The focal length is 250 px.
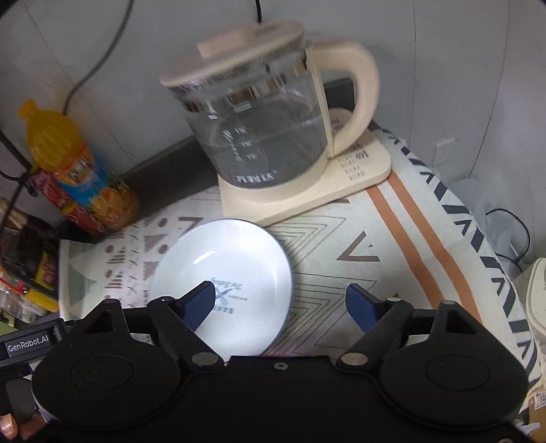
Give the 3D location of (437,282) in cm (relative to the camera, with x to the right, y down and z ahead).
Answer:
(15.8, 5.8, 21.6)

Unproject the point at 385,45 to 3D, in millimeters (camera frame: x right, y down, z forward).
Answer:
(189, -321, 342)

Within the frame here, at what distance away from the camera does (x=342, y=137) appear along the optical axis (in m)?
0.277

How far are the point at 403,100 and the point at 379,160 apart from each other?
28.5cm

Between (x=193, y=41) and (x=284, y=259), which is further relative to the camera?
(x=193, y=41)

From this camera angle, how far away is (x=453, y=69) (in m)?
0.400

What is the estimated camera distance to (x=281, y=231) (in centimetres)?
29.8

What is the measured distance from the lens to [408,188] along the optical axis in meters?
0.284

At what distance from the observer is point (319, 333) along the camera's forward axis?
0.226 meters

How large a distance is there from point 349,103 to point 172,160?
1.068ft

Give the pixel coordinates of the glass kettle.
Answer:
[259,130]

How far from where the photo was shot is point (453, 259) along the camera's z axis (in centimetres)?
22.2

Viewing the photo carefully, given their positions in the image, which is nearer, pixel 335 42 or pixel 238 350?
pixel 335 42

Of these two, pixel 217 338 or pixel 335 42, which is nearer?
pixel 335 42

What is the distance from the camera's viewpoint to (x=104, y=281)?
13.08 inches

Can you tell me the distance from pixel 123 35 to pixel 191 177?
0.254 metres

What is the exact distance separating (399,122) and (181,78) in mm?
492

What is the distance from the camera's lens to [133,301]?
29.9 centimetres
